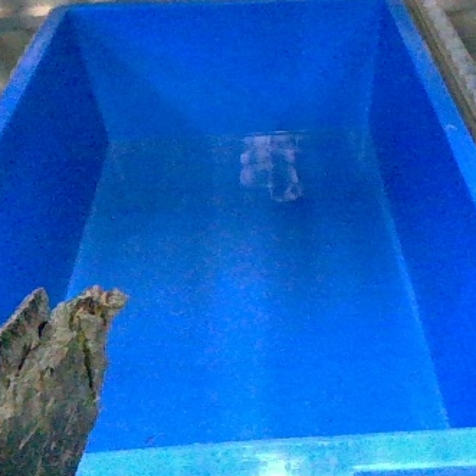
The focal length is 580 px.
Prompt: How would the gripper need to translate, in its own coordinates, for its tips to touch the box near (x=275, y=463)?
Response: Left: 2.0 centimetres / down: 14.7 centimetres / forward: 6.9 centimetres

